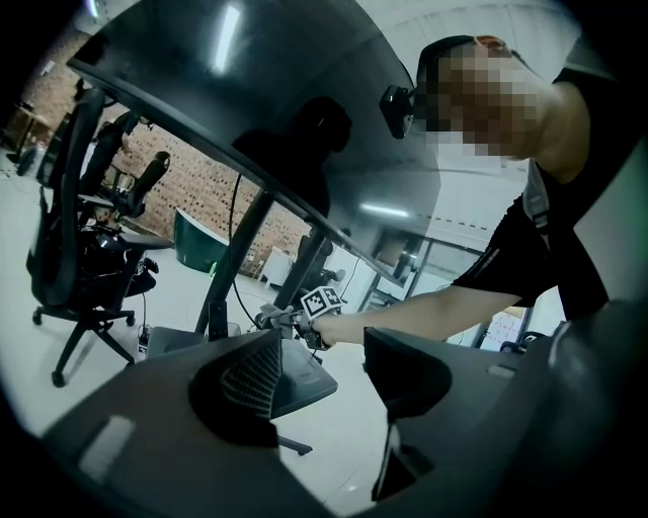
How much distance separates the camera from the base plate at (304, 376)?
Answer:
The camera sees the base plate at (304, 376) at a depth of 14.6 in.
Depth of the spot at (273, 133) from the viewer?
Answer:
The spot at (273, 133) has a depth from the camera of 7.4 in.
I'd like the distance from the camera to the spot at (291, 196).
Answer:
Measured from the camera, the spot at (291, 196) is 9.6 in away.
Which has the larger depth value, the spot at (209, 192) or the spot at (354, 278)?
Answer:
Between the spot at (209, 192) and the spot at (354, 278), the greater distance from the camera belongs to the spot at (354, 278).
Determine the additional camera distance of the spot at (216, 214) over the spot at (259, 120).
Answer:
The depth gap between the spot at (259, 120) and the farther spot at (216, 214) is 84.6 in.
In this picture, how far from the camera is the spot at (311, 375)?
Answer:
Judging by eye, the spot at (311, 375) is 15.3 in from the camera.
